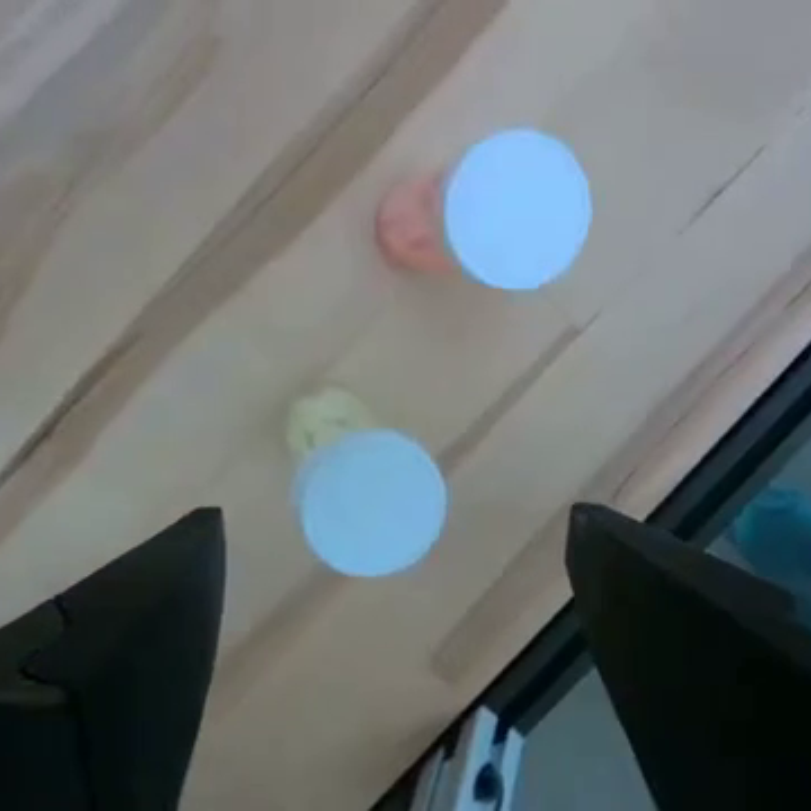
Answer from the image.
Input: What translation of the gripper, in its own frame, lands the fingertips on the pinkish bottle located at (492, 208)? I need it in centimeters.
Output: That's 1.8 cm to the right, 4.6 cm up and 3.3 cm forward.
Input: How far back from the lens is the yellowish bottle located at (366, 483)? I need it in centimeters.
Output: The camera is 14.9 cm from the yellowish bottle located at (366, 483).
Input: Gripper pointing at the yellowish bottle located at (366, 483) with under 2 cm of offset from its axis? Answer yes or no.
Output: yes
